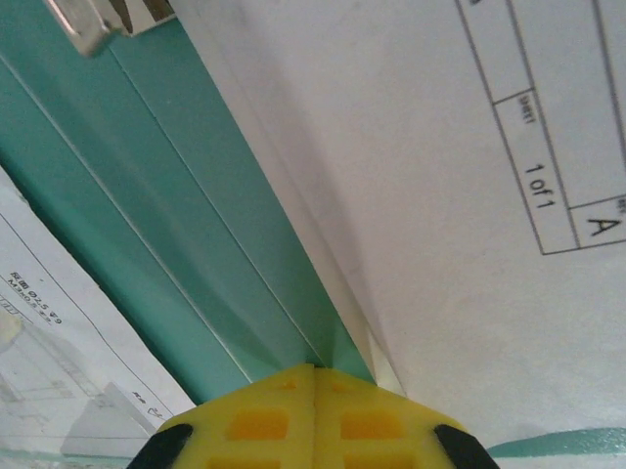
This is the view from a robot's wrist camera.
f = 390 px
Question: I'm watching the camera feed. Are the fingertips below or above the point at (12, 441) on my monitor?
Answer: Above

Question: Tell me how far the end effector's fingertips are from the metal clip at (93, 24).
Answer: Approx. 8.3 cm

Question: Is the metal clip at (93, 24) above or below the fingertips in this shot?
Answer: Above

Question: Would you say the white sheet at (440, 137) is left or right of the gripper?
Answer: Right

